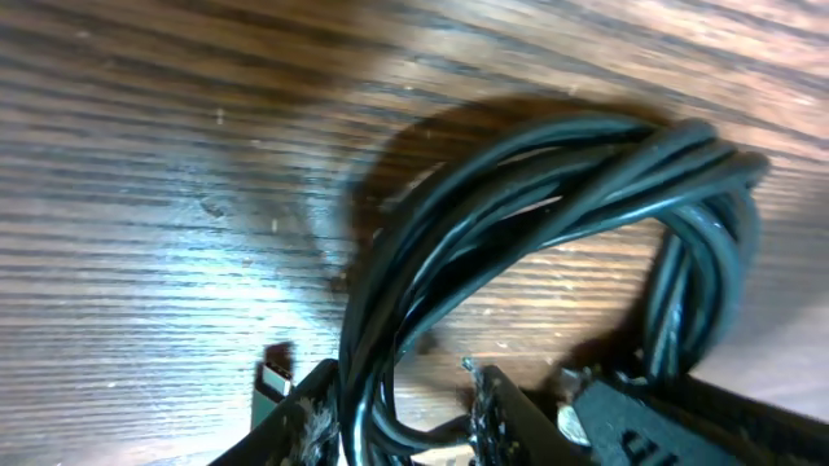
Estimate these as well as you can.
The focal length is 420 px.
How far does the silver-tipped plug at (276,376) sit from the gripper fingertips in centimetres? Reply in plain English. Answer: Roughly 3.9 centimetres.
